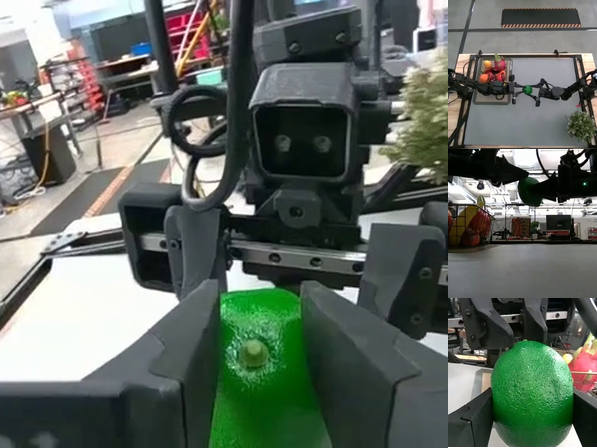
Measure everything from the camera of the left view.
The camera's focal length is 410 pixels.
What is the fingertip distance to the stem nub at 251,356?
18mm
